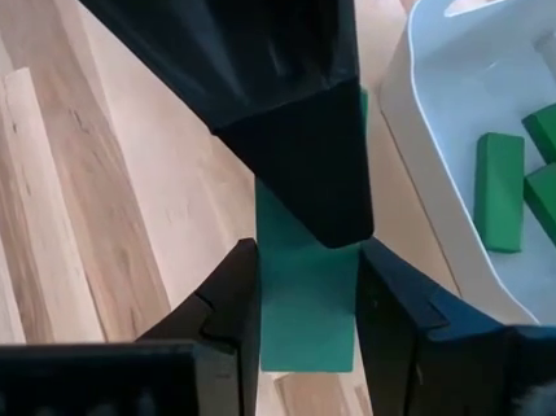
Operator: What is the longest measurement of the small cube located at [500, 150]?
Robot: about 7.6 cm
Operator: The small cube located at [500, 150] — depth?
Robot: about 27.0 cm
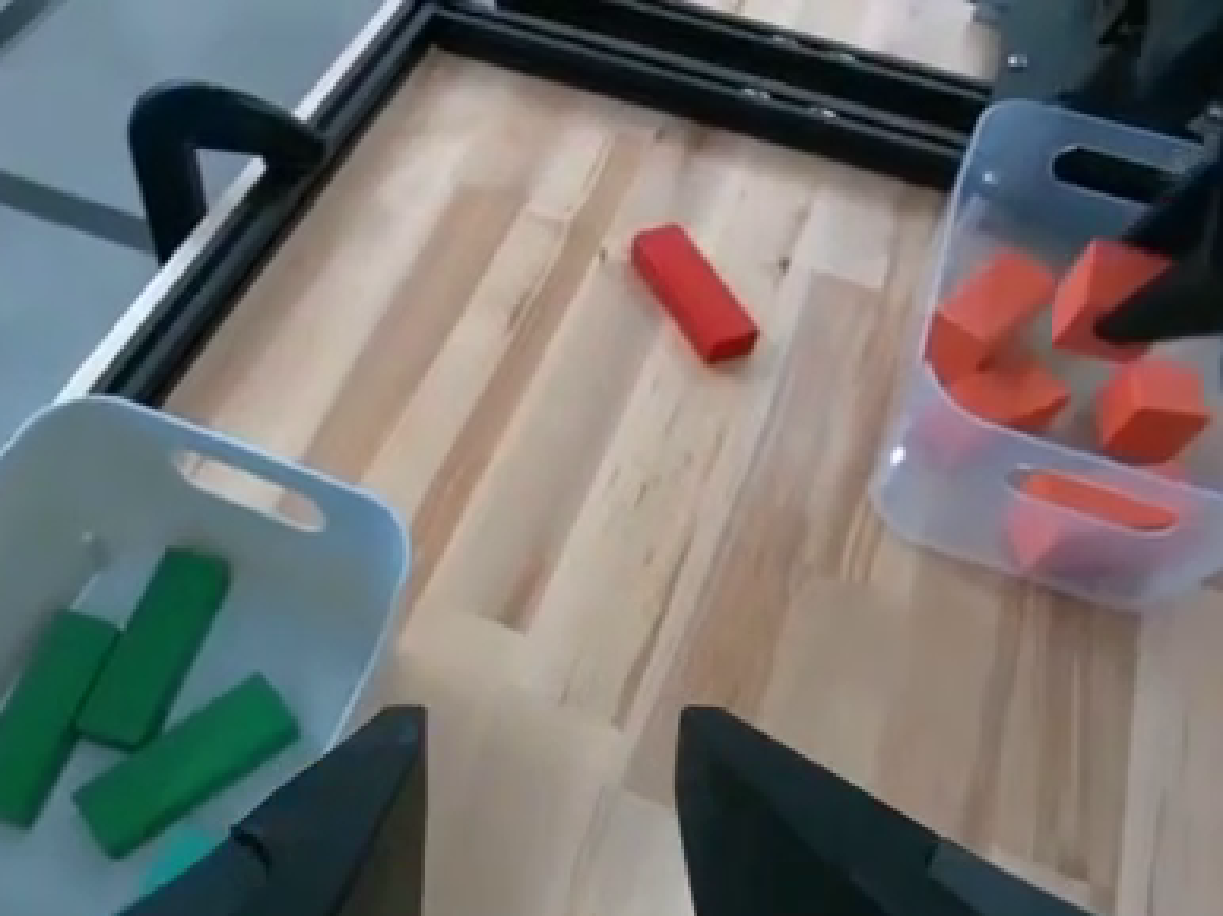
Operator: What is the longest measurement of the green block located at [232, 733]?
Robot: about 7.4 cm
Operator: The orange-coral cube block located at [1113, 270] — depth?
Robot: about 37.2 cm
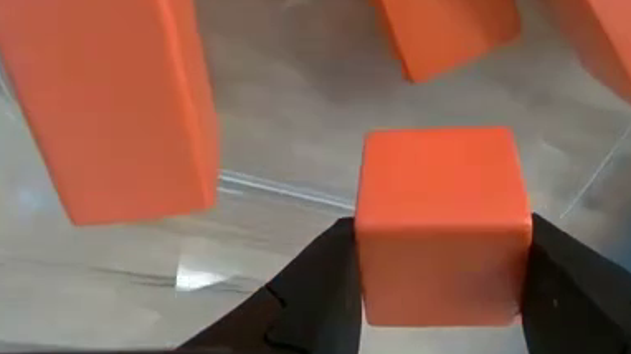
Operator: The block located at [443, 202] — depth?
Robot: about 9.1 cm
